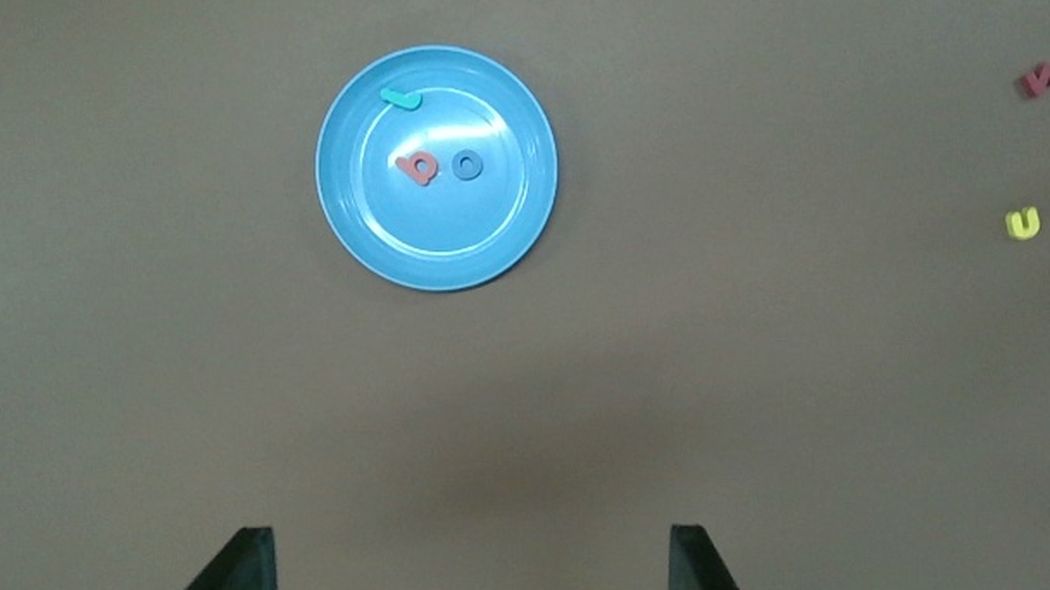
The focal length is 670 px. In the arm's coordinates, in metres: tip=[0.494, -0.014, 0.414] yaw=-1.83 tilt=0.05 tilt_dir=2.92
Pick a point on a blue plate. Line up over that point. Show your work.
Blue plate: pixel (437, 157)
Where the gripper would land: (504, 290)
Error right in the picture ≈ -0.054 m
Error up in the picture ≈ 0.114 m
Picture right, in the arm's axes = (cos(yaw), sin(yaw)) = (cos(-1.83), sin(-1.83)) = (-0.256, -0.967)
Picture up, in the arm's axes = (-sin(yaw), cos(yaw)) = (0.967, -0.256)
Move = error right · picture right + error up · picture up = -0.054 · (-0.256, -0.967) + 0.114 · (0.967, -0.256) = (0.124, 0.023) m
New position = tip + move = (0.494, -0.014) + (0.124, 0.023) = (0.618, 0.009) m
Length of the move = √(0.124² + 0.023²) = 0.126 m
Lined up before moving (within 0.02 m)? 0.126 ≥ 0.02, so no
